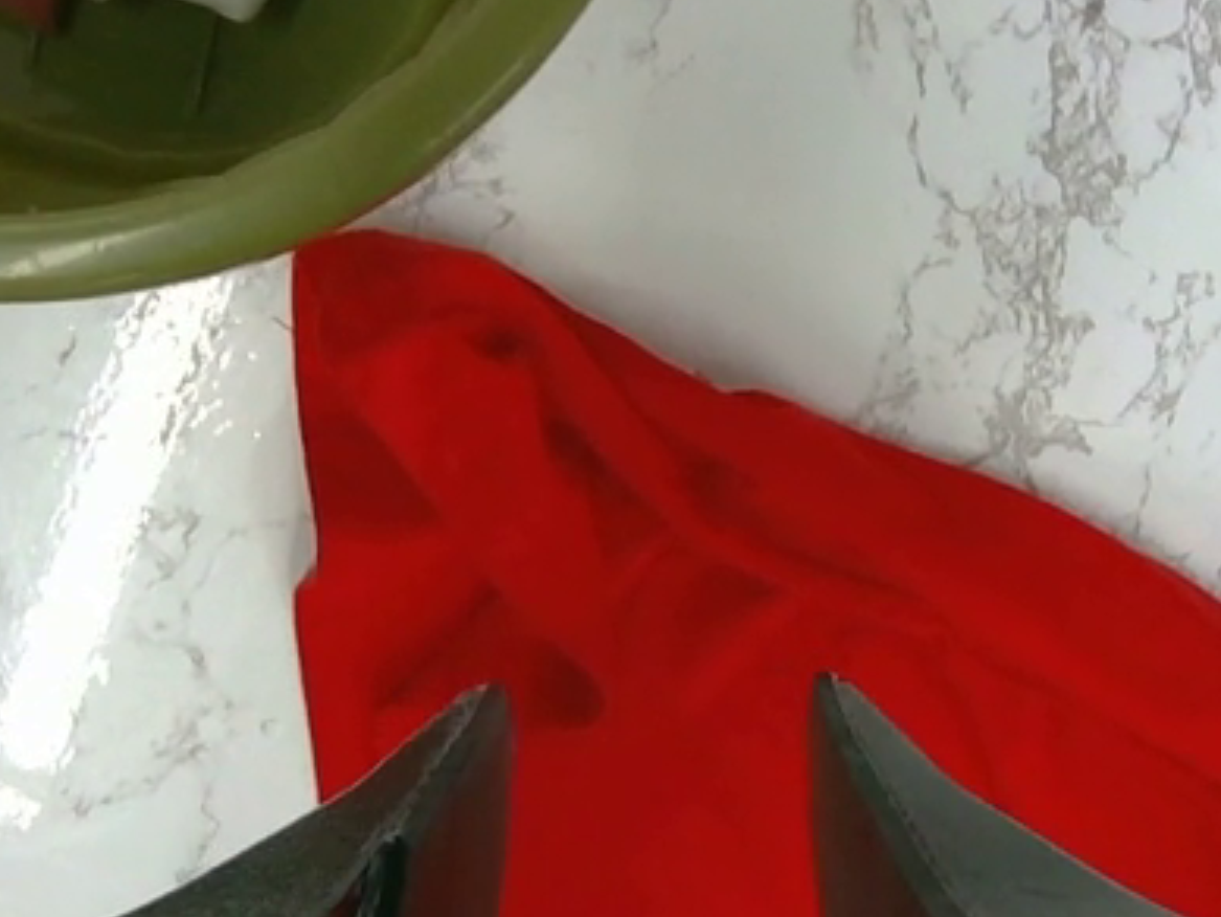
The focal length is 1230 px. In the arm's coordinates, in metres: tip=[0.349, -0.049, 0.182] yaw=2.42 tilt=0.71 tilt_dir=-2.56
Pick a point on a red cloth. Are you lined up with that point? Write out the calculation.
Red cloth: at (557, 519)
Where the gripper would land if it went straight down: (522, 511)
Gap right in the picture ≈ 0.008 m
Gap up in the picture ≈ -0.003 m
Picture right, in the arm's axes = (cos(yaw), sin(yaw)) = (cos(2.42), sin(2.42)) = (-0.751, 0.661)
Picture up, in the arm's axes = (-sin(yaw), cos(yaw)) = (-0.661, -0.751)
Move = gap right × picture right + gap up × picture up = 0.008 × (-0.751, 0.661) + (-0.003) × (-0.661, -0.751) = (-0.004, 0.008) m
Target = tip + move = (0.349, -0.049) + (-0.004, 0.008) = (0.345, -0.041) m
Length of the move = √((-0.004)² + 0.008²) = 0.009 m
Lined up (within 0.02 m)? 0.009 < 0.02, so yes
